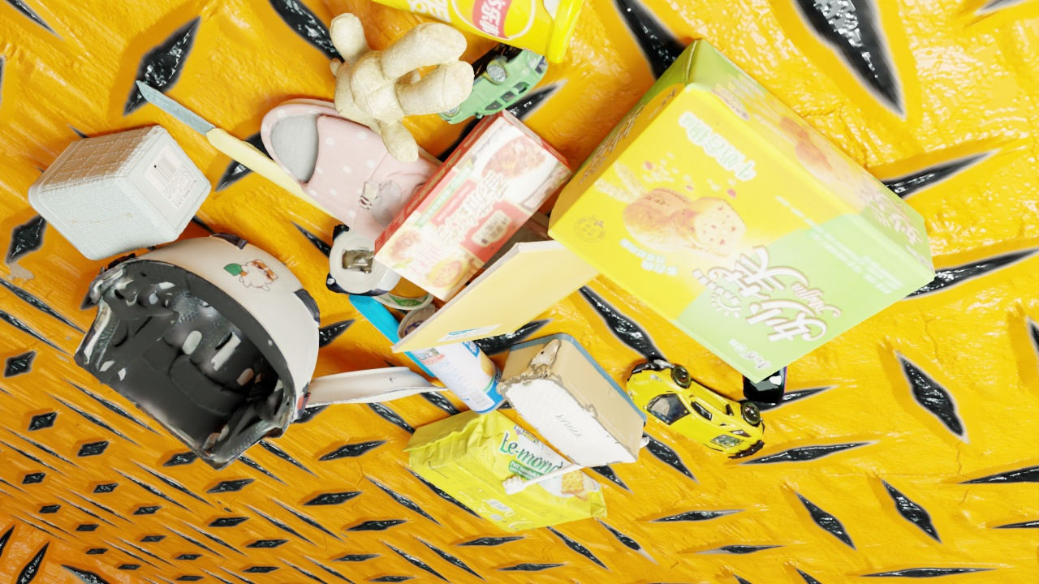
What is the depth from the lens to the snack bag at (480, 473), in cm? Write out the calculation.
Opposite edges: (428, 424), (576, 520)
Physical size parallel to the image plane ≈ 22.8 cm
Apparent size = √((576 − 428)² + (520 − 424)²) = 176 px
Focal length ≈ 740 px
Distance = focal length × physical size / apparent size = 740 × 22.8 / 176 = 95.9 cm
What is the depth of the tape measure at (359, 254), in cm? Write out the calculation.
Opposite edges: (326, 278), (400, 278)
Physical size parallel to the image plane ≈ 6.8 cm
Apparent size = 400 − 326 = 74 px
Distance = focal length × physical size / apparent size = 740 × 6.8 / 74 = 68.0 cm
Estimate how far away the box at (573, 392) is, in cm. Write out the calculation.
Opposite edges: (516, 344), (628, 463)
Physical size parallel to the image plane ≈ 17.4 cm
Apparent size = √((628 − 516)² + (463 − 344)²) = 163 px
Distance = focal length × physical size / apparent size = 740 × 17.4 / 163 = 79.0 cm
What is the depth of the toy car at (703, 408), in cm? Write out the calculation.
Opposite edges: (630, 374), (763, 443)
Physical size parallel to the image plane ≈ 15.3 cm
Apparent size = √((763 − 630)² + (443 − 374)²) = 150 px
Distance = focal length × physical size / apparent size = 740 × 15.3 / 150 = 75.5 cm
